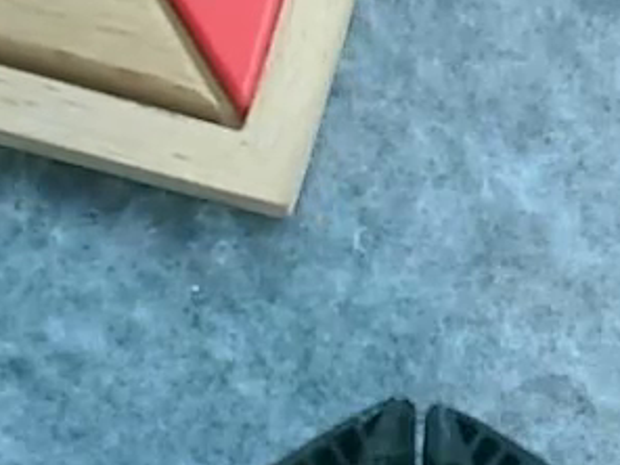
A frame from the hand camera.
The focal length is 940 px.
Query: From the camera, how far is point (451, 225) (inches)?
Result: 5.7
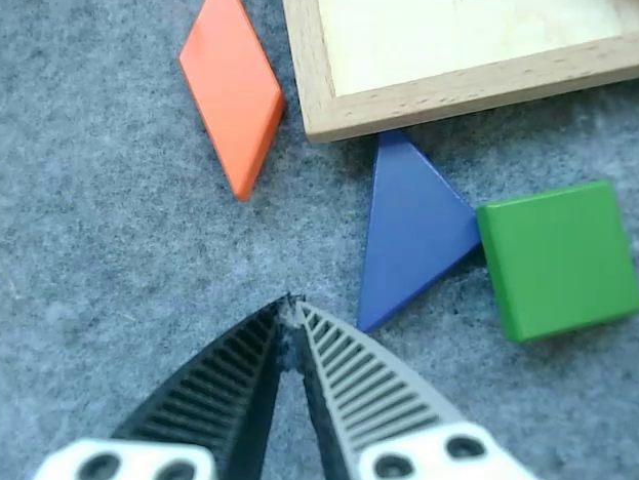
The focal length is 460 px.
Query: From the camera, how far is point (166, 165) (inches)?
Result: 6.0
